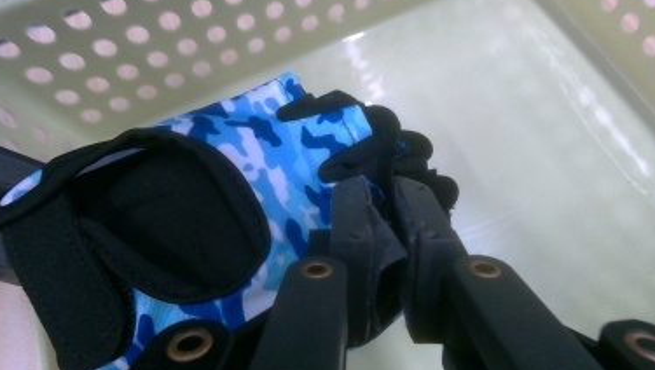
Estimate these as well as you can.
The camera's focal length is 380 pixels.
From this vantage point, how far off is the spot at (105, 259) in cm? No need to be exact.
Roughly 11 centimeters

What's the extra depth of the spot at (30, 18) beyond the spot at (30, 224) in cm? No need to be exact.
Roughly 4 centimeters

Depth reading at the spot at (481, 285) in cm? No need to be exact.
Roughly 6 centimeters

Is the spot at (25, 355) in front of the spot at (110, 231), as seen from the camera? (yes/no)
No

